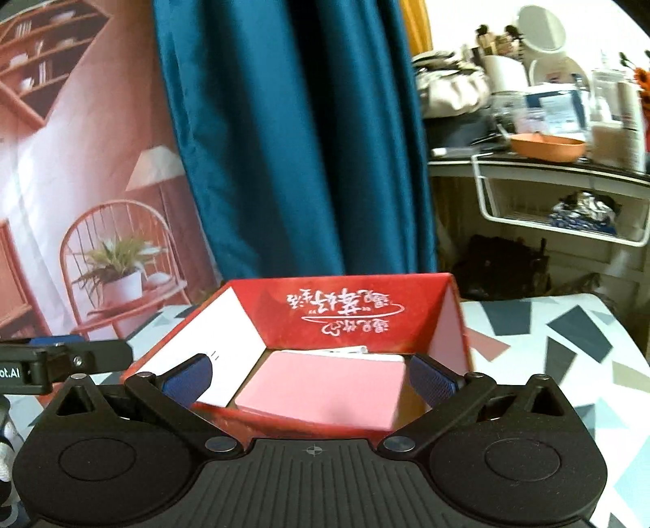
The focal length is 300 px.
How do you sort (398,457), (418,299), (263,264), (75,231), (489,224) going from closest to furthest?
(398,457) → (418,299) → (263,264) → (75,231) → (489,224)

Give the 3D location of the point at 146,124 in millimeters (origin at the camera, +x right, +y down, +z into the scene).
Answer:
(-539, -523, 789)

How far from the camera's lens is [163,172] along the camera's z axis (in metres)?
0.87

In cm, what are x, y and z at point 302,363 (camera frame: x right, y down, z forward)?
(-1.1, 9.9, 37.4)

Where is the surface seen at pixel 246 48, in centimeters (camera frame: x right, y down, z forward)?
(-9.5, -34.4, 33.6)

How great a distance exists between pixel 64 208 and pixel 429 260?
101.8 cm

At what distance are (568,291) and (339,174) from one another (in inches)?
32.00

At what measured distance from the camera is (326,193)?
1.563ft

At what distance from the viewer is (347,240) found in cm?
53.2

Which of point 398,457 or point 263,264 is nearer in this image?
point 398,457

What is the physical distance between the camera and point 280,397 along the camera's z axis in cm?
32.4

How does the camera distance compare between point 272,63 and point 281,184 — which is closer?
point 272,63

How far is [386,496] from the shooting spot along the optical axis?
42mm

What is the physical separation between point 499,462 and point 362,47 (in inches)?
20.03

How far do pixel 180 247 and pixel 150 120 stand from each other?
1.500 feet

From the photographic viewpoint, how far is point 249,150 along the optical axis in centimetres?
44.2

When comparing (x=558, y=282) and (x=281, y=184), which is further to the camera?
(x=558, y=282)

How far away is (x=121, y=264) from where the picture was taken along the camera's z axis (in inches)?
33.37

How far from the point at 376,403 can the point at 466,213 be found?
81.3 cm

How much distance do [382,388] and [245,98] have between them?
0.44m

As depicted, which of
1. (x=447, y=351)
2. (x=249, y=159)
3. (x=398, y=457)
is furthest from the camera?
(x=249, y=159)

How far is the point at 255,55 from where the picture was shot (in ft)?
1.13

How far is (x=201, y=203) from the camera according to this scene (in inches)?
20.18
